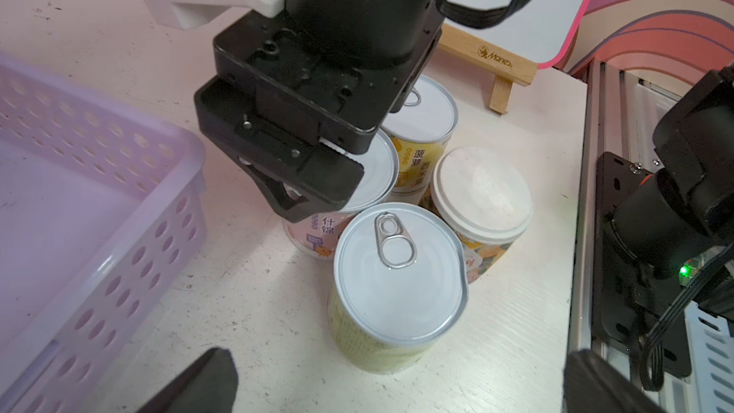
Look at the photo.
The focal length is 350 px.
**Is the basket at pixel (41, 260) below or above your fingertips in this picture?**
Above.

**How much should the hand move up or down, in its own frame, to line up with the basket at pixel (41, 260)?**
Down 45 millimetres.

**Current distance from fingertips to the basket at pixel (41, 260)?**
About 229 millimetres.

